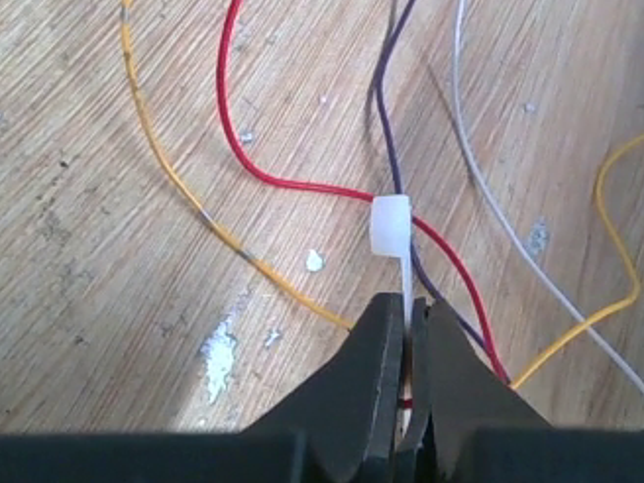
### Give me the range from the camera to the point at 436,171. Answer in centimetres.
22.4 centimetres

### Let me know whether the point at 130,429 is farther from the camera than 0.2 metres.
No

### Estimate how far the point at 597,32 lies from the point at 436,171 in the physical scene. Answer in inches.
4.6 inches

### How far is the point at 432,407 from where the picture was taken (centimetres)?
8.8 centimetres

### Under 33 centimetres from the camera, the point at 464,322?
Yes

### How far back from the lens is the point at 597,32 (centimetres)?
28.9 centimetres

